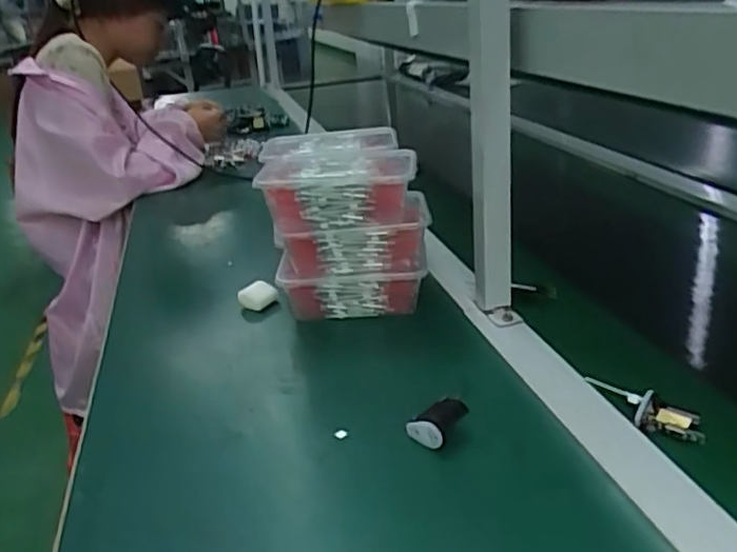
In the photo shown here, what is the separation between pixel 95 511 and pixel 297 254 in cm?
32.0

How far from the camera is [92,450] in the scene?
0.559 meters

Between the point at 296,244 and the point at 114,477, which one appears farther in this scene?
the point at 296,244

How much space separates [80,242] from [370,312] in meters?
0.802

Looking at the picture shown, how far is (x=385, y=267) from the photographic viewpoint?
705 mm

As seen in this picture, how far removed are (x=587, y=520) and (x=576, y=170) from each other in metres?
0.921

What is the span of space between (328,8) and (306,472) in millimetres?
855

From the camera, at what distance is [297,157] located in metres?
0.758

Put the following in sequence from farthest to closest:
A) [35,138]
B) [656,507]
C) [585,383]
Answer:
[35,138] → [585,383] → [656,507]

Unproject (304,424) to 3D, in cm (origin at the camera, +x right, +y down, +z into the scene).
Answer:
(-5.6, 12.8, 57.3)

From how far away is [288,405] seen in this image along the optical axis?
1.952 feet

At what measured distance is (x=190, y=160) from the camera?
1.269 m

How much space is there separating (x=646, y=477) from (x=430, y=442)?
0.162 m

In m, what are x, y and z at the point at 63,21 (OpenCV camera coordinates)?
(-0.560, -0.468, 1.208)

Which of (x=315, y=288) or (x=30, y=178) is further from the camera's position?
(x=30, y=178)

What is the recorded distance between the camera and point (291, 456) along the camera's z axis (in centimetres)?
54.8

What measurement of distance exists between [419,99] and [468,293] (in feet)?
4.507

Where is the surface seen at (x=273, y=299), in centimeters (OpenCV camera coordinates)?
(-11.1, 2.8, 77.6)

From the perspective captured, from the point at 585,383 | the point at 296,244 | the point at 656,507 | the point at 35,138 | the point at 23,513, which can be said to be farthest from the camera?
the point at 23,513

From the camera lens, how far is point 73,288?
1.376m

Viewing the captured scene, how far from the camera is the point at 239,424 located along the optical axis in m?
0.573

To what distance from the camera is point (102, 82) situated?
1211mm

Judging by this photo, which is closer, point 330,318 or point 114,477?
point 114,477
